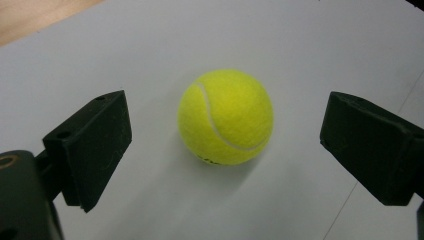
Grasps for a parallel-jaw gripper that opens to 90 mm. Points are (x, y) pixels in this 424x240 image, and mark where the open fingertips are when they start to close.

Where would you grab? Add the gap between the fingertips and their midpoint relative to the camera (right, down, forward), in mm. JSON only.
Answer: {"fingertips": [[167, 99], [280, 149]], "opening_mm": 85, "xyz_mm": [8, 3, 150]}

